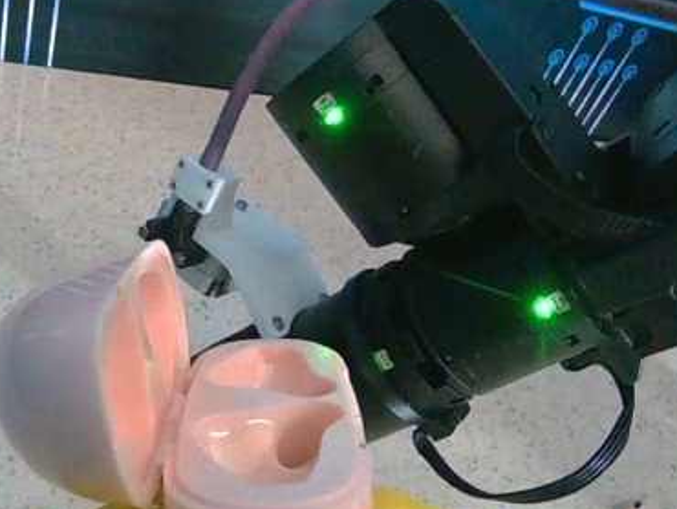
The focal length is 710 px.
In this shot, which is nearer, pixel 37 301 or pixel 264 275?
pixel 37 301

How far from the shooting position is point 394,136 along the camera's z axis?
211mm

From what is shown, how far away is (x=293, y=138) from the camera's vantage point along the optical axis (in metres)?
0.223

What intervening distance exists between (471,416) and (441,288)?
226 millimetres

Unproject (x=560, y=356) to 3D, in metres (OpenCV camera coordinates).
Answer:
(0.068, 0.031, 0.226)

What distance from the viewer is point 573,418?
47.0cm

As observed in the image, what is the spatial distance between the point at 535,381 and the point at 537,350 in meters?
0.273

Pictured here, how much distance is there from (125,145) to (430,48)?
1.193 feet

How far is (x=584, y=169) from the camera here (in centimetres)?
21.6

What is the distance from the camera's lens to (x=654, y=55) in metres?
0.822

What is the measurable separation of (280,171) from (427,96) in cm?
36.7

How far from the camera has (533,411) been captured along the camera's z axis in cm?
46.2

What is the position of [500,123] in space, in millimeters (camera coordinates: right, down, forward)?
(45, -37, 206)

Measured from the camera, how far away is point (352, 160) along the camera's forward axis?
21.7 cm

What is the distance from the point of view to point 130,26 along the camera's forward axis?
0.571m

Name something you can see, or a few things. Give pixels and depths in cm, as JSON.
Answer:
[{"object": "charging case", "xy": [260, 454], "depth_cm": 7.3}]

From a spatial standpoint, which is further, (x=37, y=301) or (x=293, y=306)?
(x=293, y=306)
